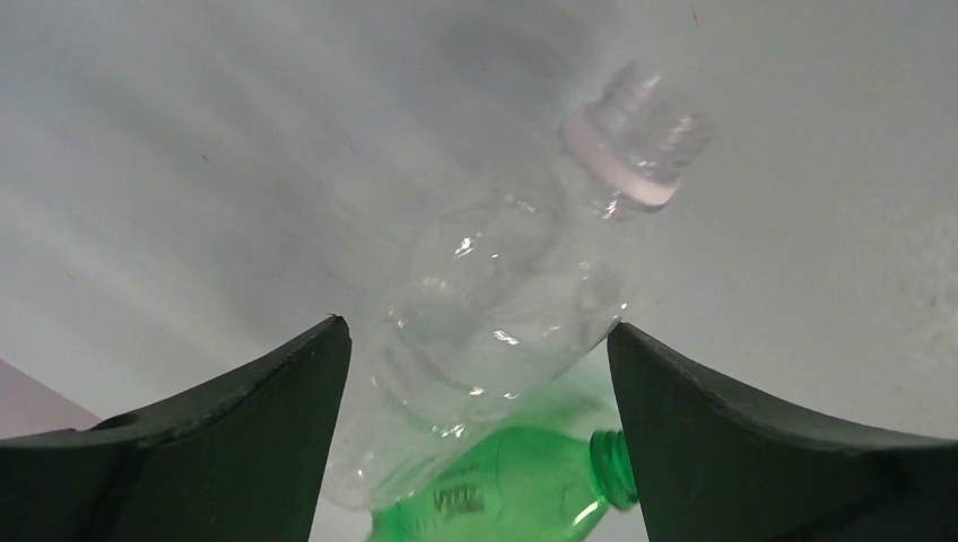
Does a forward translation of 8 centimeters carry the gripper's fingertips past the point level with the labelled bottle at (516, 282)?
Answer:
Yes.
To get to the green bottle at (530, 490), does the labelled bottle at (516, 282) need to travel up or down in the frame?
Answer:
Down.
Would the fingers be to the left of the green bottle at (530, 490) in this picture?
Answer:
Yes.
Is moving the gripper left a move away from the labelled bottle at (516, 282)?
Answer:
Yes.
